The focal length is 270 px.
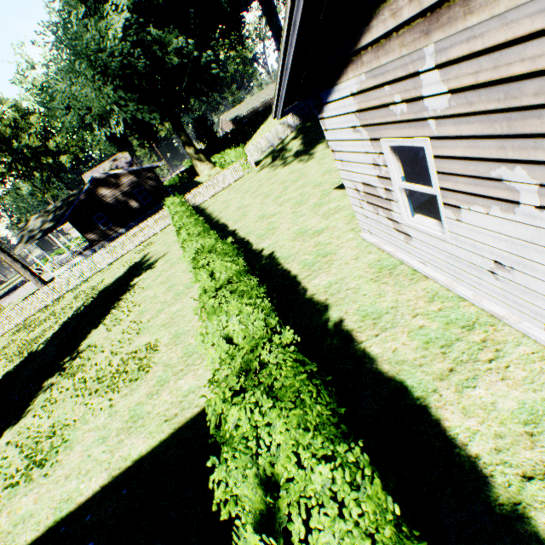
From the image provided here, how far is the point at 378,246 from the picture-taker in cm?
649

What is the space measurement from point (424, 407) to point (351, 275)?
3289mm

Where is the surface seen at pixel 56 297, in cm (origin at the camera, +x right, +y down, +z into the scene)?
(-1717, 200, 2167)

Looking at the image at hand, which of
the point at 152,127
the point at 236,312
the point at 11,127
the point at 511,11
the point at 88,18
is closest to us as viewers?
the point at 511,11

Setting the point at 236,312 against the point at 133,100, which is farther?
the point at 133,100

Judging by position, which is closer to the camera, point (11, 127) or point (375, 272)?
point (375, 272)

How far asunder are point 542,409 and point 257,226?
10603 millimetres

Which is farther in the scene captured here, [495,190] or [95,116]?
[95,116]

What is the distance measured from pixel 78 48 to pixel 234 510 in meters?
32.4

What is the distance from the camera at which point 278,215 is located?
12.0m

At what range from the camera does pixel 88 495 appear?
16.8 feet

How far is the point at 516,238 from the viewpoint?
3008mm

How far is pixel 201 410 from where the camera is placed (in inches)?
212

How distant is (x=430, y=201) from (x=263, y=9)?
3937 centimetres

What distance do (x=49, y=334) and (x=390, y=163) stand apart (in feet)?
61.3

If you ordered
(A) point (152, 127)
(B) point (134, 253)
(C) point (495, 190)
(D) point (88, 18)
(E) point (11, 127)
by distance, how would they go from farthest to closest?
(E) point (11, 127), (A) point (152, 127), (D) point (88, 18), (B) point (134, 253), (C) point (495, 190)

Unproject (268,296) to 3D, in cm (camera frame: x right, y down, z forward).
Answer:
(-8, 50, 560)

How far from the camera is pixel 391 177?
15.0 ft

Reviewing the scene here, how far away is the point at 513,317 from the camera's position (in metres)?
3.70

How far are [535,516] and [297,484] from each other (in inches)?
91.6

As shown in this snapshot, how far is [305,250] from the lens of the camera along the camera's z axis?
8.37 metres

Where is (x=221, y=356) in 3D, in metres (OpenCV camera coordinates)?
(-0.70, 1.15, 3.74)

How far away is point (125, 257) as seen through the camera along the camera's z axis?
2195 centimetres
